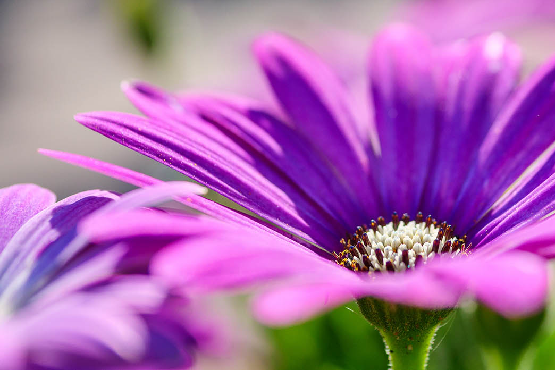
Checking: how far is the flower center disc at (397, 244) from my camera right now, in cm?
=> 12.3
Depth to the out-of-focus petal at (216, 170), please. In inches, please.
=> 4.3
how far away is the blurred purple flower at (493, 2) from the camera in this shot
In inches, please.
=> 7.7
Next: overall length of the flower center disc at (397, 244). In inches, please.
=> 0.5
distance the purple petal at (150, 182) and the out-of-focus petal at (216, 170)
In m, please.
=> 0.011
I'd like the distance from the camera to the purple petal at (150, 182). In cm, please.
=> 9.8
